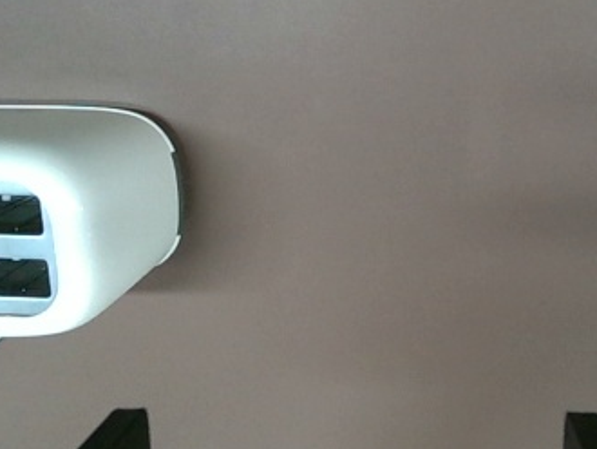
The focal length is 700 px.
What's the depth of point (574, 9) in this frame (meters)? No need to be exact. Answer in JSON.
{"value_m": 0.50}
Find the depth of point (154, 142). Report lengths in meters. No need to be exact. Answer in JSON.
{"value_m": 0.56}
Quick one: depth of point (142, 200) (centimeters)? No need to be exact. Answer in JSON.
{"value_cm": 52}
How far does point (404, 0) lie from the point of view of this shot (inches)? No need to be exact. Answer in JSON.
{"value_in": 21}
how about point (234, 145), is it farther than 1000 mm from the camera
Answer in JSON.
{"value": false}
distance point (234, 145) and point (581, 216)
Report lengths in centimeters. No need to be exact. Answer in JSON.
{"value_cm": 29}
